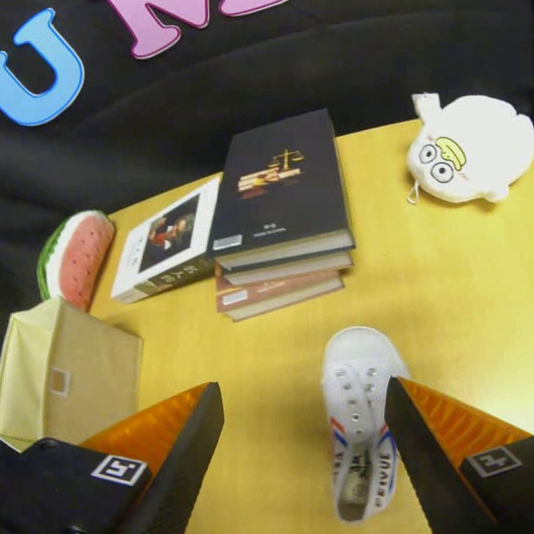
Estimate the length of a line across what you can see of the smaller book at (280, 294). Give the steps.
Actual size ≈ 14.0 cm
Opposite edges: (216, 296), (323, 294)
Apparent size = sqrt((323 - 216)^2 + (296 - 294)^2) = 107 px
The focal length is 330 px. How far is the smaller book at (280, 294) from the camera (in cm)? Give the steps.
Distance from the camera = focal length * actual size / apparent size = 330 * 14.0 / 107 = 43.2 cm
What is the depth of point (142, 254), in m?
0.539
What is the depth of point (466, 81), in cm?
61.1
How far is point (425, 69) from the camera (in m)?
0.591
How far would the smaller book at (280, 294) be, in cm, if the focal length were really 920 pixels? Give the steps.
Distance from the camera = focal length * actual size / apparent size = 920 * 14.0 / 107 = 120.4 cm
